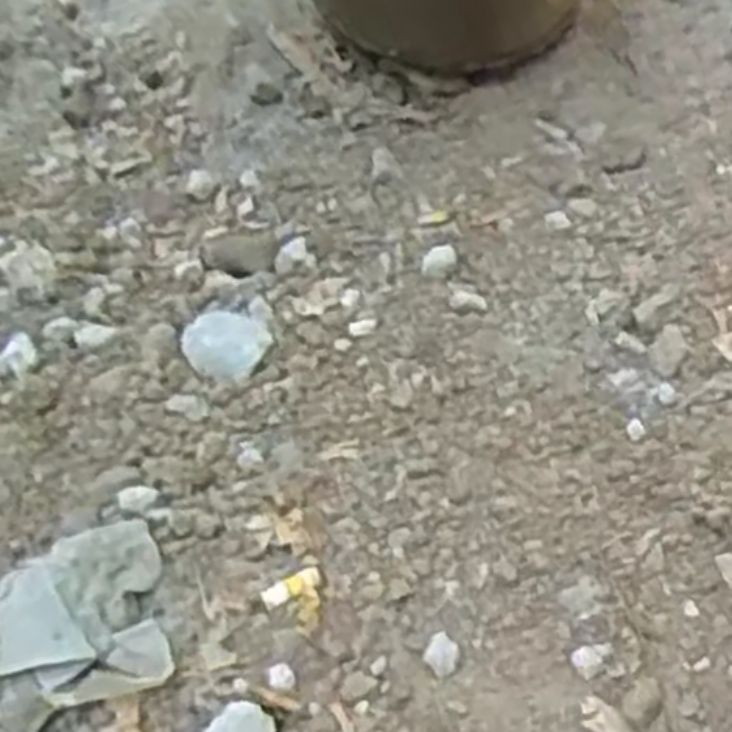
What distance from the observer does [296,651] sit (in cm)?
57.8

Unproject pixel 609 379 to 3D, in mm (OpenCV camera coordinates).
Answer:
(141, 8, 656)

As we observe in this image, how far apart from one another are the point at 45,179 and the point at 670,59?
1.500ft

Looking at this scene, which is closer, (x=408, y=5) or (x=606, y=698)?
(x=606, y=698)

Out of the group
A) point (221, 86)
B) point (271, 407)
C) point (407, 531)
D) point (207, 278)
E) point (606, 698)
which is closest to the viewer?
point (606, 698)

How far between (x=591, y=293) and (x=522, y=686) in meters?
0.266

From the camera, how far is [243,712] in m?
0.548

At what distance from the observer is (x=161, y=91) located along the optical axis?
0.912m

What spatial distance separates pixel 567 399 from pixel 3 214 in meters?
0.429

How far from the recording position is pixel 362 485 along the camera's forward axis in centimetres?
64.2

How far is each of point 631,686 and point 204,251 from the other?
0.414 m

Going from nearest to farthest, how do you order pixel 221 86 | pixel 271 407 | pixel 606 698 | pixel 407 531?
pixel 606 698
pixel 407 531
pixel 271 407
pixel 221 86

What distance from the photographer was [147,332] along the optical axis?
2.463 ft

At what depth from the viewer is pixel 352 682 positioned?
1.847 ft

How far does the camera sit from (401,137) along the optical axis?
858mm

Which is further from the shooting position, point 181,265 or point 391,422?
point 181,265

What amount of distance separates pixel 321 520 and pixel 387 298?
0.169 m

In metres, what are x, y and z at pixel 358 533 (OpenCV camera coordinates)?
(-0.003, 0.090, 0.619)

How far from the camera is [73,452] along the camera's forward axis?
2.289ft

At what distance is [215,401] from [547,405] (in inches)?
7.75

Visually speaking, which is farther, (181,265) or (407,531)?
(181,265)

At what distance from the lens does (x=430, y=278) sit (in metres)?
0.743

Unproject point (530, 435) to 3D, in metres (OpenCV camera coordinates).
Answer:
(0.093, 0.039, 0.645)
